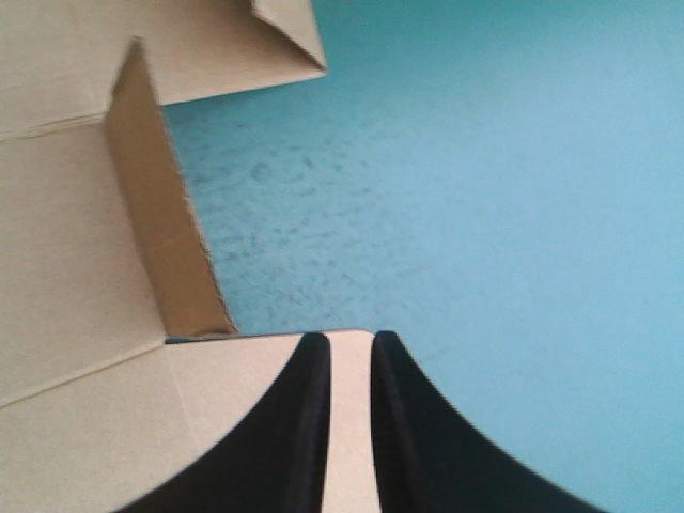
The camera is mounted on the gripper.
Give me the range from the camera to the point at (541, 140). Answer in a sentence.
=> The point at (541, 140) sits 309 mm from the camera.
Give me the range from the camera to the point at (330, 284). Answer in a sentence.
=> The point at (330, 284) sits 255 mm from the camera.
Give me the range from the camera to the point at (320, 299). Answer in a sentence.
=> The point at (320, 299) sits 252 mm from the camera.
